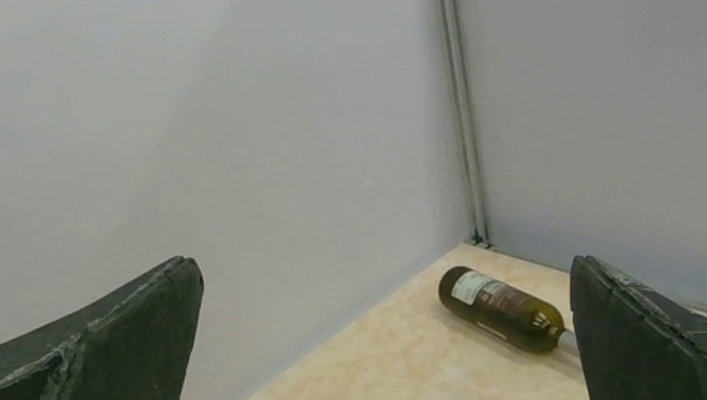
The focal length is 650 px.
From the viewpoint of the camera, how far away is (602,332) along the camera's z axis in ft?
0.408

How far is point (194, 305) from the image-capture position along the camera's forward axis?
0.480 ft

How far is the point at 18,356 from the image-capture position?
3.56 inches

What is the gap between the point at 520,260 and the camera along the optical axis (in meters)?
1.148

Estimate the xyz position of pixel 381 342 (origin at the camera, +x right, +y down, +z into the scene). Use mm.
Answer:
(46, 223, 1011)

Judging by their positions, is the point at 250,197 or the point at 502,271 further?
the point at 502,271

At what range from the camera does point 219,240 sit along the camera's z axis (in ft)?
2.972

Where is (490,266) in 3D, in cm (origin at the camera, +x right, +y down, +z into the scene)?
(24.7, 12.0, 114.6)

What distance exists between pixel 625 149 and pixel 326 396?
0.584 metres

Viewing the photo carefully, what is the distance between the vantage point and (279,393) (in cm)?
95.5

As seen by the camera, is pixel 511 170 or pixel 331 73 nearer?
pixel 331 73

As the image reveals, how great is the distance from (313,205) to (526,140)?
395 mm

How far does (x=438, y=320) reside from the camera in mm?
1033

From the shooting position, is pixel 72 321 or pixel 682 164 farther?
pixel 682 164

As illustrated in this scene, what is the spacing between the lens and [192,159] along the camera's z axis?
857 millimetres

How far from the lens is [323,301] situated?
105.4 cm

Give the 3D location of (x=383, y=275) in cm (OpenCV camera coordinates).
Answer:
(5.4, 13.4, 113.9)

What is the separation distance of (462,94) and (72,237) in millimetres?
695

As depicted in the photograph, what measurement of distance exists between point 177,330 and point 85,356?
4.1 centimetres

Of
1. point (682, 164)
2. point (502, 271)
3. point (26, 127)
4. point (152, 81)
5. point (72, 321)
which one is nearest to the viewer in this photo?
point (72, 321)

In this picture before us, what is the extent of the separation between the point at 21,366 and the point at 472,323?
0.949 metres

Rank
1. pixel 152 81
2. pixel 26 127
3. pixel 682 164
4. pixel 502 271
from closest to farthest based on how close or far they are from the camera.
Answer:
pixel 26 127 → pixel 152 81 → pixel 682 164 → pixel 502 271

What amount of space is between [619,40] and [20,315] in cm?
86.2
